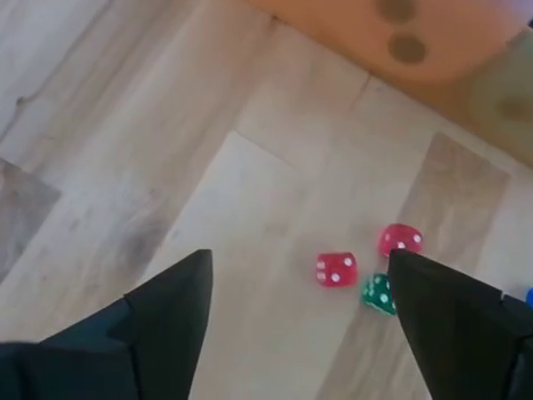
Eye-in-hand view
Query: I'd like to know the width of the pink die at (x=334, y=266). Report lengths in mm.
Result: 17mm
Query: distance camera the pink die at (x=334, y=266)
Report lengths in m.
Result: 0.153m
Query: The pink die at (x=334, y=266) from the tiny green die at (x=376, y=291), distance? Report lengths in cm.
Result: 2.3cm
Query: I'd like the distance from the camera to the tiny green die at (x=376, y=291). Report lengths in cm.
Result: 15.9cm
